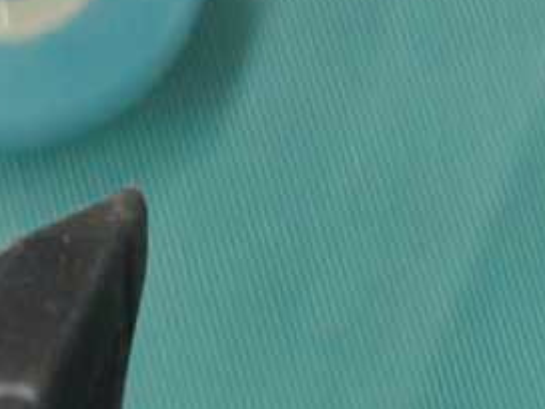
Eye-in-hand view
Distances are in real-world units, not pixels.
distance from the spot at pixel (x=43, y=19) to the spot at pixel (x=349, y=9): 2.4 inches
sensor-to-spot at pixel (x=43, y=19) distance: 8.4 inches
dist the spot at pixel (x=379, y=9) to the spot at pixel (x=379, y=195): 1.4 inches
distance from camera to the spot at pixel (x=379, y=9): 9.6 inches
